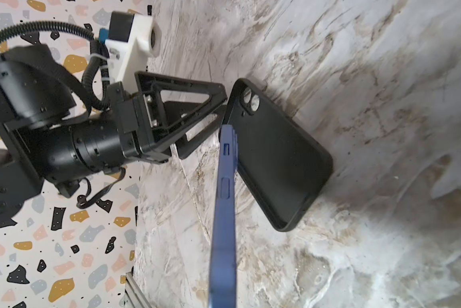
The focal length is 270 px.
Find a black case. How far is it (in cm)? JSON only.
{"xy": [283, 162], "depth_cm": 23.1}
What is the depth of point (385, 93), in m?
0.16
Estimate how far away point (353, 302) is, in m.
0.17
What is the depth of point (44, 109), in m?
0.25
